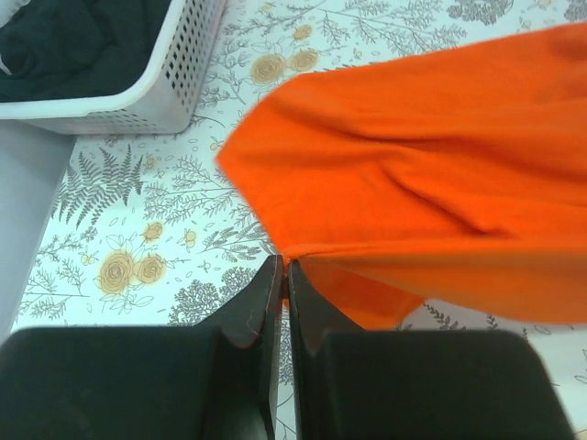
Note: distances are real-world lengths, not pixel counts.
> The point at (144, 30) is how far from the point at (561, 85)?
35.6 centimeters
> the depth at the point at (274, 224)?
31.1 centimeters
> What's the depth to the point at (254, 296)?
9.9 centimeters
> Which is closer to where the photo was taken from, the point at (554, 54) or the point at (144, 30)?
the point at (554, 54)
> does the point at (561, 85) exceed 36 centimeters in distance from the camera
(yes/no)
no
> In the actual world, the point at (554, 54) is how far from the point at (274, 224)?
25.7 centimeters
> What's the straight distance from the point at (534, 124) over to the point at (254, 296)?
26.0 centimeters
